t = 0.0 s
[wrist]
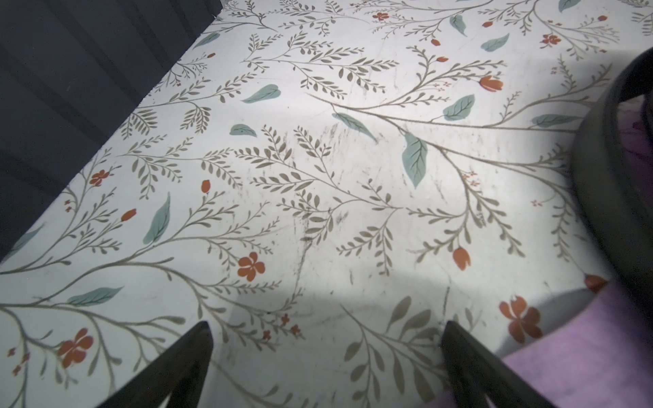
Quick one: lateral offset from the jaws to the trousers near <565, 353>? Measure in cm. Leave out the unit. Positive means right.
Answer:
9.6
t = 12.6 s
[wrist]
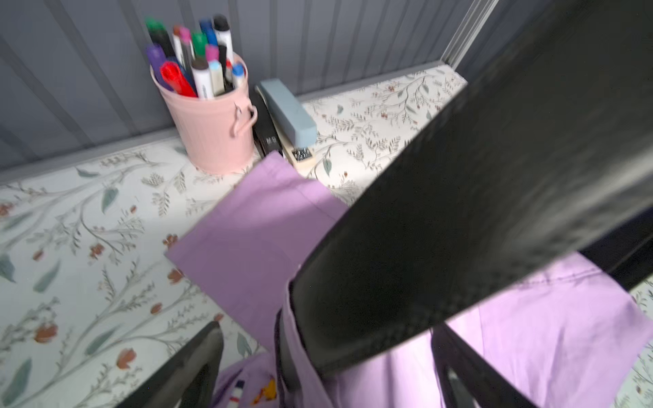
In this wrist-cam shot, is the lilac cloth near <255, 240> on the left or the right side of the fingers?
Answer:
left
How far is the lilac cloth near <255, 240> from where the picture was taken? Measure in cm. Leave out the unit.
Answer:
28.0
